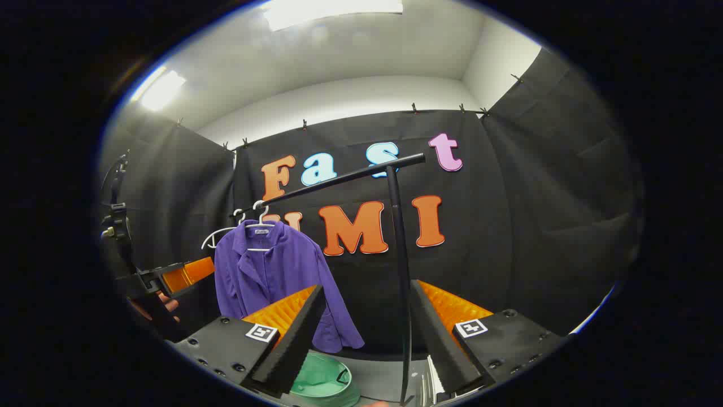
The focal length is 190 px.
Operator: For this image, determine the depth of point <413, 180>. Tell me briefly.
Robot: Point <413, 180> appears at a camera distance of 99.7 centimeters.
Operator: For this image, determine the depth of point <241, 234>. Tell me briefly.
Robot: Point <241, 234> appears at a camera distance of 53.5 centimeters.
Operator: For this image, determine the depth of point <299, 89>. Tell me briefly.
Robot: Point <299, 89> appears at a camera distance of 203.2 centimeters.
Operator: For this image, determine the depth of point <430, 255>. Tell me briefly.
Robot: Point <430, 255> appears at a camera distance of 91.4 centimeters.
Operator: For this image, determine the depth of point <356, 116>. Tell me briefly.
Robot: Point <356, 116> appears at a camera distance of 115.6 centimeters.
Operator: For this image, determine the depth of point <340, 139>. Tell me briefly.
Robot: Point <340, 139> appears at a camera distance of 113.5 centimeters.
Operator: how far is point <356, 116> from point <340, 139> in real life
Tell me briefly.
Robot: The 3D distance between point <340, 139> and point <356, 116> comes to 25.1 centimeters.
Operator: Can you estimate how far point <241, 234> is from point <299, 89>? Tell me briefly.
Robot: Measured in 3D, the distance from point <299, 89> to point <241, 234> is 264.7 centimeters.
